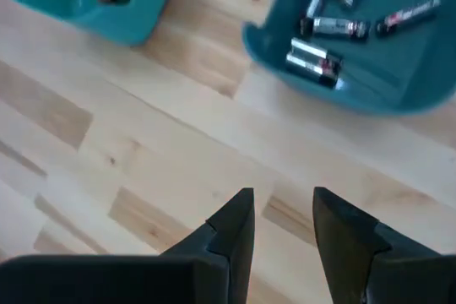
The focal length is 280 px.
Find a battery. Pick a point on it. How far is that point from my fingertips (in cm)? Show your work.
Where the fingertips would meet: at (283, 203), depth: about 10.9 cm
Battery: at (329, 26), depth: about 24.6 cm
Ahead = object depth - fingertip depth = 24.6 - 10.9 = 13.7 cm
Right of the fingertips: about 5.5 cm
Down from the fingertips: about -13.5 cm
Total distance = sqrt(ahead^2 + right^2 + down^2) = sqrt(13.7^2 + 5.5^2 + (-13.5)^2) = 20.0 cm
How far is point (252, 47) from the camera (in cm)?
19.7
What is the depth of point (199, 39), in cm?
29.0
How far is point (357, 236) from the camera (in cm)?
7.1
